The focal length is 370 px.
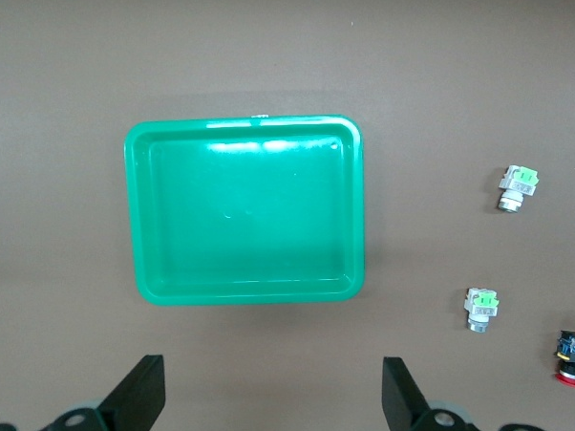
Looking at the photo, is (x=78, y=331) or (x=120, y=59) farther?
(x=78, y=331)

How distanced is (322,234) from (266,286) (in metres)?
0.114

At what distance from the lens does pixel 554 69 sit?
1.704ft

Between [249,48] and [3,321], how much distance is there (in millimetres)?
568

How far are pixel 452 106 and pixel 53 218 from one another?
2.023ft

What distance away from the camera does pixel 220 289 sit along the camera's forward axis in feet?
1.829

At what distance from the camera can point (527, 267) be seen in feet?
1.807

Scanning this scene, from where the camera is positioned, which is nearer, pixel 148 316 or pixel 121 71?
pixel 121 71

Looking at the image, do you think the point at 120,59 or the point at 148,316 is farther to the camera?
the point at 148,316

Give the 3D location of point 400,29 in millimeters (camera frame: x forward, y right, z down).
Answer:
(521, 160, -263)

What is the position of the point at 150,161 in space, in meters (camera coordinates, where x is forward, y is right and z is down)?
(0.551, -0.201, -0.080)

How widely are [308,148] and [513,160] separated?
0.995ft

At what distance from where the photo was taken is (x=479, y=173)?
1.766 ft

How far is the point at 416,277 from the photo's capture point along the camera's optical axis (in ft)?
1.830

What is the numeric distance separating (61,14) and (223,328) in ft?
1.675

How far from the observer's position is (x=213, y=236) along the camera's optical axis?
56.1 cm

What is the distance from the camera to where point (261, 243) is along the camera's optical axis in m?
0.560

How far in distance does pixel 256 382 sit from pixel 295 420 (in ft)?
0.296

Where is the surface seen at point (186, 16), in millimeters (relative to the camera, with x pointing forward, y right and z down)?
(530, -142, -280)

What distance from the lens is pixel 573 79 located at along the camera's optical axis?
0.520 meters

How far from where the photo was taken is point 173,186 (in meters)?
0.555
